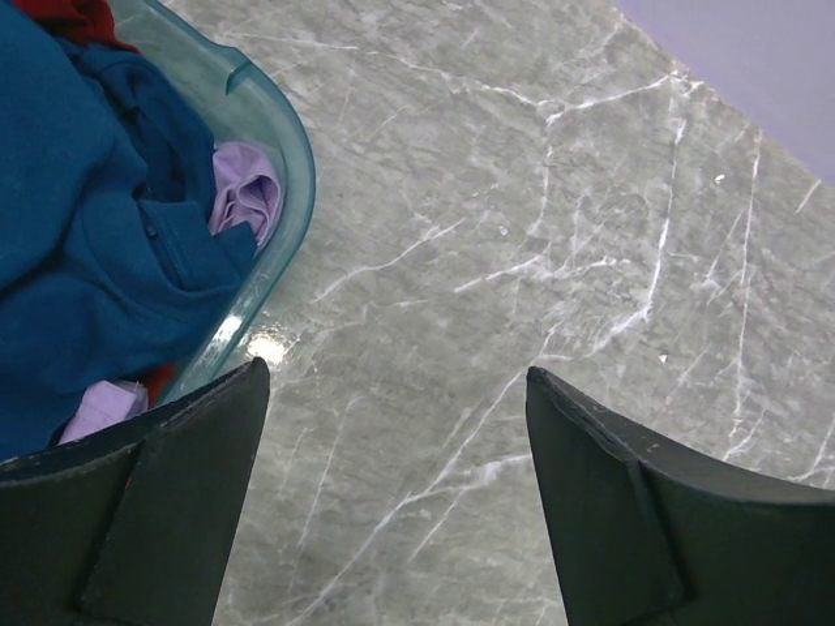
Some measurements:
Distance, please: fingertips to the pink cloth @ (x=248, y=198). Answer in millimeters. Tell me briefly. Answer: It's 165 millimetres.
